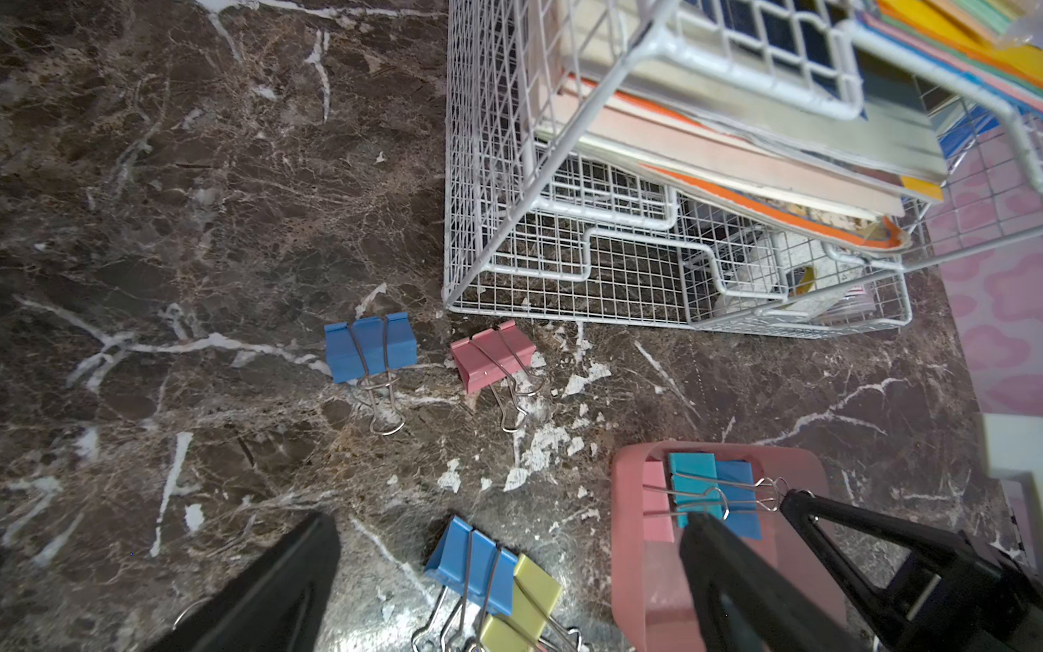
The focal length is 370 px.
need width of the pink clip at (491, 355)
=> 3.4 cm
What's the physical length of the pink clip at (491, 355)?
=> 5.2 cm
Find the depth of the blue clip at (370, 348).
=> 21.5 cm
